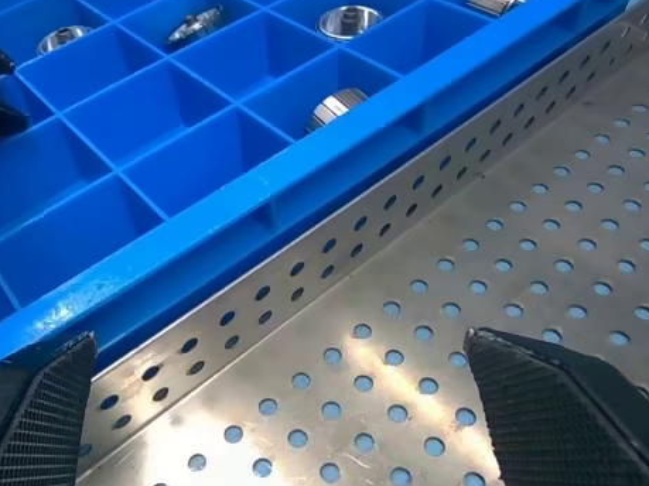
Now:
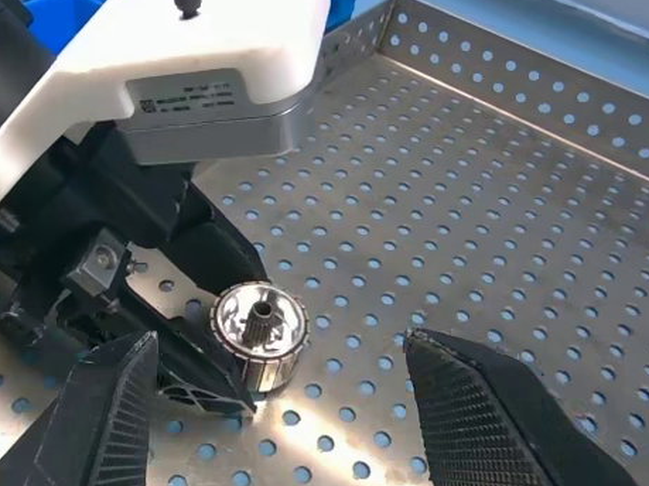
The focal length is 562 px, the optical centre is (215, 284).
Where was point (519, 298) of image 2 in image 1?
out of view
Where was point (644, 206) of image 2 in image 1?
out of view
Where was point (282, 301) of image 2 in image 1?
hidden
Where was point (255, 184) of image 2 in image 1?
[486, 242]
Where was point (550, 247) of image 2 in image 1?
out of view
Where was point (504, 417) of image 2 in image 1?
on the gripper
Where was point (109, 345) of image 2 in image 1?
on the gripper
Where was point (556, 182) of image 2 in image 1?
out of view
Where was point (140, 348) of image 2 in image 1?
on the gripper
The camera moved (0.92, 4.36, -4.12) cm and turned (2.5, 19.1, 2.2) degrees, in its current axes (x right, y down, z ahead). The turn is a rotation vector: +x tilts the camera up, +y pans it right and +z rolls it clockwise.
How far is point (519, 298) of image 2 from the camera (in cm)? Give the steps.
Same point in image 1: out of view, so can't triangulate
Depth by eye ≈ 26.9 cm
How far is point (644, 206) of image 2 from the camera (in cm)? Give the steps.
Same point in image 1: out of view, so can't triangulate
Depth by eye ≈ 32.7 cm
